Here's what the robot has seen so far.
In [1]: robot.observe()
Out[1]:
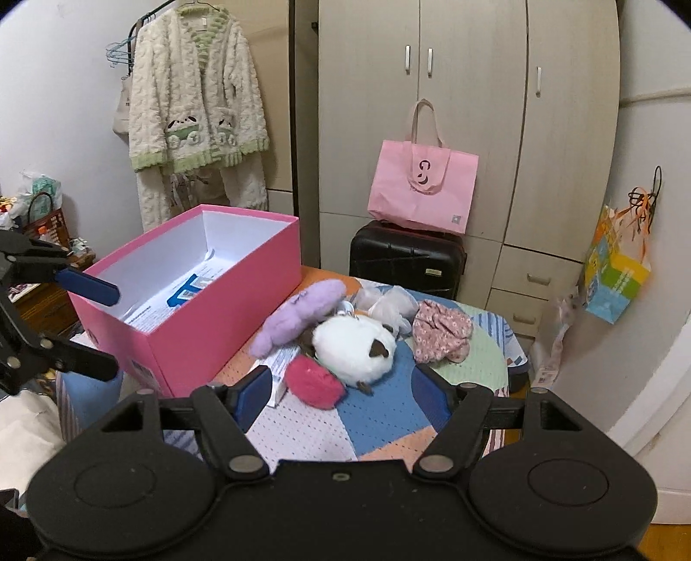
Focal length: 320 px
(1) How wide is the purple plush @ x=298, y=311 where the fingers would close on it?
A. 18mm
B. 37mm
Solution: B. 37mm
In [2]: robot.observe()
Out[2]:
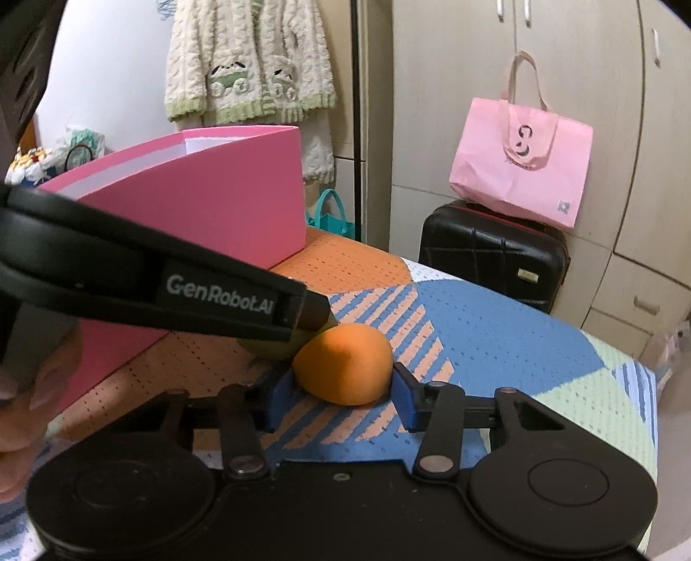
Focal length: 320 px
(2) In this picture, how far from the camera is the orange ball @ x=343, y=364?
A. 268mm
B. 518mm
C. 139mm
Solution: C. 139mm
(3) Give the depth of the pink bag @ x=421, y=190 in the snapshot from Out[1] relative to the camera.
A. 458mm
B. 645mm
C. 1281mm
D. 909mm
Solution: D. 909mm
